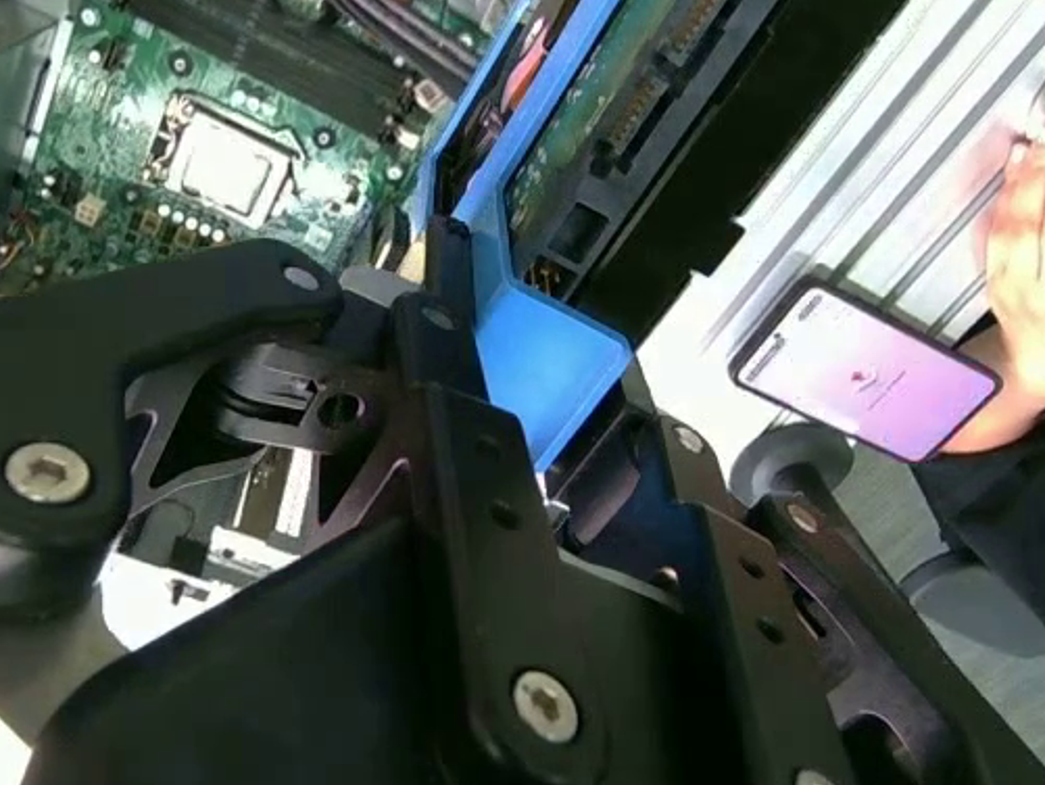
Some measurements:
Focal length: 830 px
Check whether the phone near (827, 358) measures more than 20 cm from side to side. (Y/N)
N
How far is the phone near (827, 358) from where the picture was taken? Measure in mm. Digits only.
490
